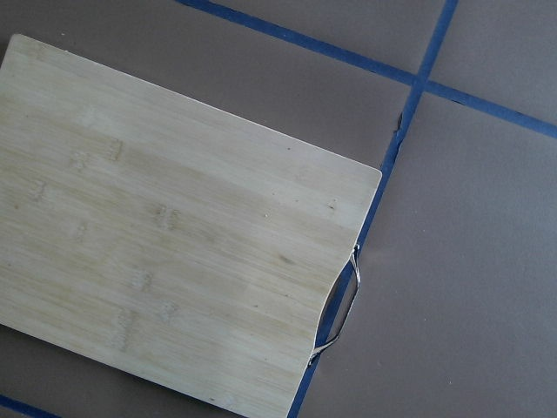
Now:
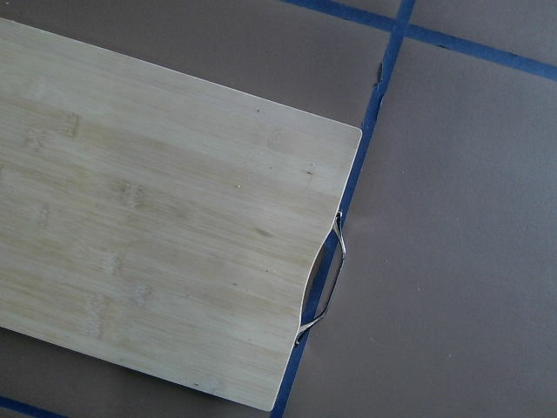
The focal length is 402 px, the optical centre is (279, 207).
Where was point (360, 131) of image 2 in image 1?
[380, 172]
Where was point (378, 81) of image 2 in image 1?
[397, 128]
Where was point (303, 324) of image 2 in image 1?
[316, 347]
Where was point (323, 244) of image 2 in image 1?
[340, 273]
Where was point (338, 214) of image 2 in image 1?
[356, 247]
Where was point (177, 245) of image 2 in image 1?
[205, 266]
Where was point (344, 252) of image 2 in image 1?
[358, 281]
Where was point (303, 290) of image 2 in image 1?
[319, 315]
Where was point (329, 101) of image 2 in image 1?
[352, 143]
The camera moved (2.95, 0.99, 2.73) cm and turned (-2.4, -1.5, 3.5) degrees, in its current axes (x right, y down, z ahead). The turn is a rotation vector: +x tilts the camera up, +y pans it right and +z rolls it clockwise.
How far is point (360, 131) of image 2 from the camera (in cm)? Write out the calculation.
Same point in image 1: (380, 172)
Lens distortion: small
With the camera's turn undone = (380, 172) rotated by (2.4, 1.5, -3.5) degrees = (389, 148)
Parallax in x = 389 - 360 = 29 px
Pixels from centre = 389 - 279 = 110 px
Depth = (focal length * move right - pixels from centre * move ahead) / parallax = (402 * 2.95 - 110 * 2.73) / 29 = (1185.9 - 300.3) / 29 = 885.6 / 29 = 30.5 cm
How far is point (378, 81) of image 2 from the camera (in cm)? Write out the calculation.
Same point in image 1: (397, 128)
Lens distortion: small
With the camera's turn undone = (397, 128) rotated by (2.4, 1.5, -3.5) degrees = (404, 102)
Parallax in x = 404 - 378 = 26 px
Pixels from centre = 404 - 279 = 125 px
Depth = (focal length * move right - pixels from centre * move ahead) / parallax = (402 * 2.95 - 125 * 2.73) / 26 = (1185.9 - 341.25) / 26 = 844.65 / 26 = 32.5 cm
